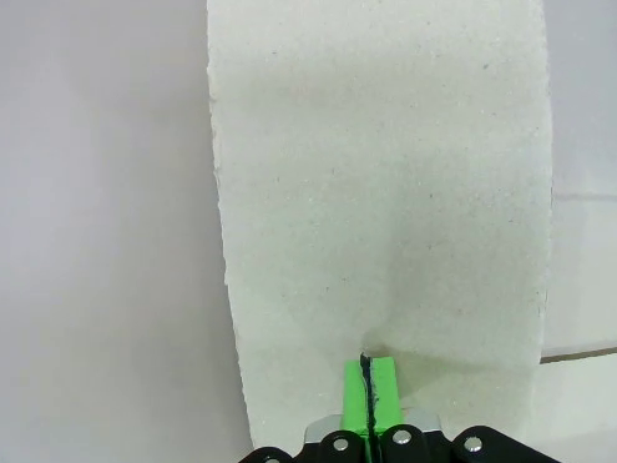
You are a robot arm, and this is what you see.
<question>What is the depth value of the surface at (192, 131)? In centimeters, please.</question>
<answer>approximately 24.2 cm</answer>
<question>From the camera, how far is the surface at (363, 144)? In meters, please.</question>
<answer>approximately 0.137 m</answer>
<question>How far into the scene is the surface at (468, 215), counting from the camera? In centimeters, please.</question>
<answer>approximately 13.6 cm</answer>
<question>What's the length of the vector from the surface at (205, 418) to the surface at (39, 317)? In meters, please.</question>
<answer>approximately 0.143 m</answer>
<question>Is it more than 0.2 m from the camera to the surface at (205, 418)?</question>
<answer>yes</answer>
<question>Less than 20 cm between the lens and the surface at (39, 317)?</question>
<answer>no</answer>
